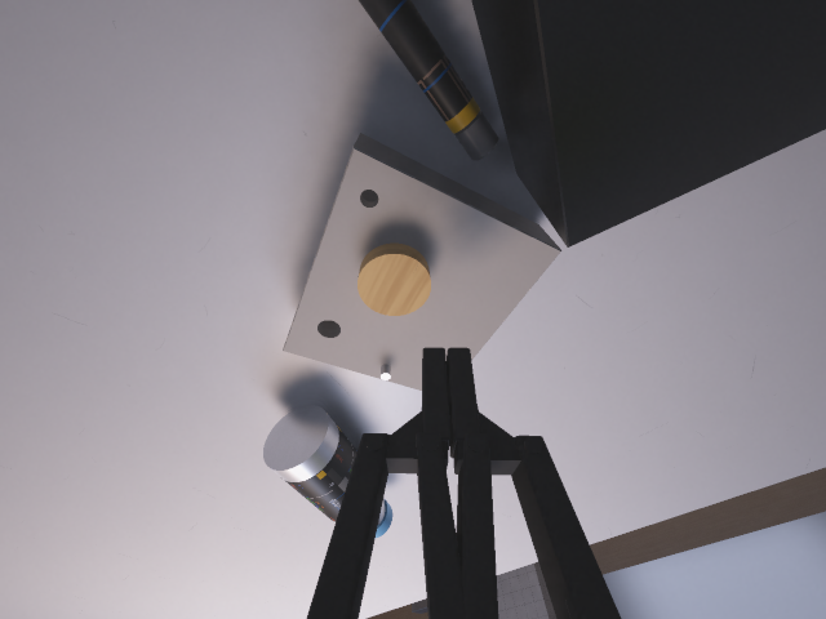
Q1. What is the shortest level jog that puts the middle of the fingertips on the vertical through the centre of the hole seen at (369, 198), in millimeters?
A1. 54 mm

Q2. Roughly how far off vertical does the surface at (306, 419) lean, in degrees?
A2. 0 degrees

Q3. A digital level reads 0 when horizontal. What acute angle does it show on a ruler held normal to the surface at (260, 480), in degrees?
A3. 90 degrees

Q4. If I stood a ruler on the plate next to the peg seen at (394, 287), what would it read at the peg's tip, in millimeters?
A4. 9 mm

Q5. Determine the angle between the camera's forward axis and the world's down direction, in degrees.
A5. 37 degrees

